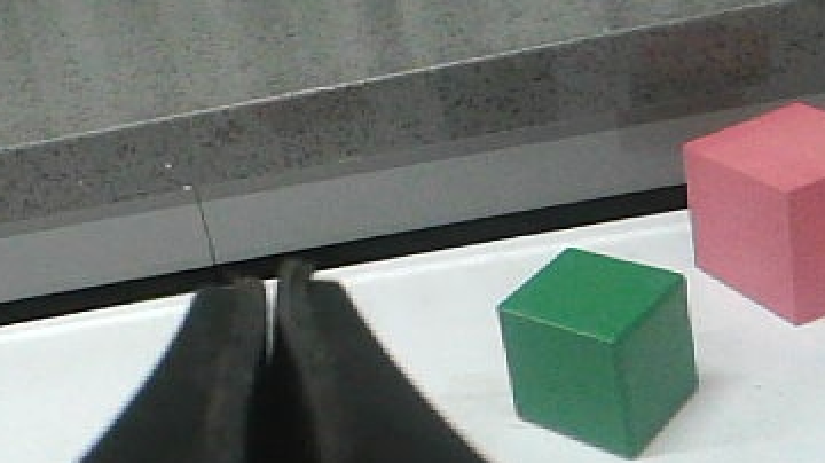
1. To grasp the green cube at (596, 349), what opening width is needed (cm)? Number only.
7.4
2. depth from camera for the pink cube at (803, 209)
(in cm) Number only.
43.2
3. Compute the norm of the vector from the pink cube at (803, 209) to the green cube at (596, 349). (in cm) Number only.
11.1
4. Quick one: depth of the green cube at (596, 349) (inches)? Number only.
15.3
